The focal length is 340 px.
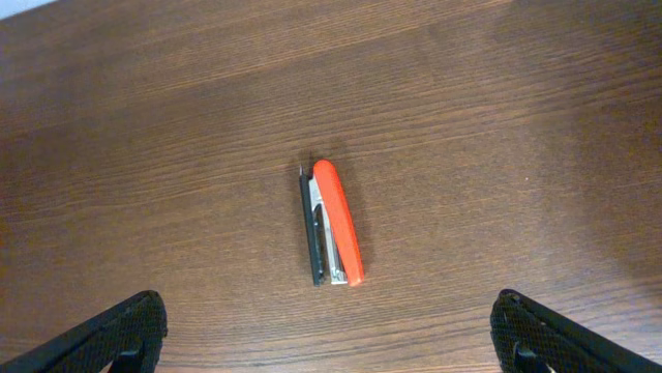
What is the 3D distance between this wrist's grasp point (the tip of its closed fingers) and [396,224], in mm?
195

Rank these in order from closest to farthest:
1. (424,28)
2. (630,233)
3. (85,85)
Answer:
(630,233)
(424,28)
(85,85)

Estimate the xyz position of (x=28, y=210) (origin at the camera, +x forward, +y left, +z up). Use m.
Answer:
(0.364, 0.332, -0.025)

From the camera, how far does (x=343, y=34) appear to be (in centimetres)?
31.1

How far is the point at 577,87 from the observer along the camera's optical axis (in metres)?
0.265

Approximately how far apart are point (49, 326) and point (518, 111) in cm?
49.3

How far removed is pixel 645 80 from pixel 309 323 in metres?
0.329

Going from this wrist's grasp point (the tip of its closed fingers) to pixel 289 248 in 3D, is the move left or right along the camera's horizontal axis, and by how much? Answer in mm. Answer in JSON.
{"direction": "left", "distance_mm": 37}

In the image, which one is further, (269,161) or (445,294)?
(269,161)

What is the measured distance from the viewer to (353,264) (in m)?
0.268

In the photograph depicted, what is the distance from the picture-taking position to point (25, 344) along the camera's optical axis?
34.5cm

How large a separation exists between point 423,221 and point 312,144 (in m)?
0.118

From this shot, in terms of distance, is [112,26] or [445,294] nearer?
[445,294]

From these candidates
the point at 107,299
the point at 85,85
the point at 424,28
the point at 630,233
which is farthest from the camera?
the point at 85,85

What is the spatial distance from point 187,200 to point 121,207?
0.251 feet

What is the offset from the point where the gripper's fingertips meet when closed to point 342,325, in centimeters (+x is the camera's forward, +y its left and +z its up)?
(18.7, -1.0, -8.2)

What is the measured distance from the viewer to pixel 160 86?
13.65 inches

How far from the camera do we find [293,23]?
32.3 centimetres

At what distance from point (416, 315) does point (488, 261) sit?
0.072 meters

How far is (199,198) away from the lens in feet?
1.059

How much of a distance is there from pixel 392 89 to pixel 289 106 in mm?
96

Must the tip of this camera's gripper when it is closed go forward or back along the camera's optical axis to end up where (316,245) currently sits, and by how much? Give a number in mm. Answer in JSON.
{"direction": "forward", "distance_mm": 185}

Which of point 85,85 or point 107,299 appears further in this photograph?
point 85,85

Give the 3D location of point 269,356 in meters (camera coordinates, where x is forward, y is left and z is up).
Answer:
(0.292, 0.054, -0.147)

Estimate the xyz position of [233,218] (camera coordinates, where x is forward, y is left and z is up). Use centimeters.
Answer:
(31.3, 9.2, -2.8)

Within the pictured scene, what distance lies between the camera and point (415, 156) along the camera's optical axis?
0.285m

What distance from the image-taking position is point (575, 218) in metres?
0.255
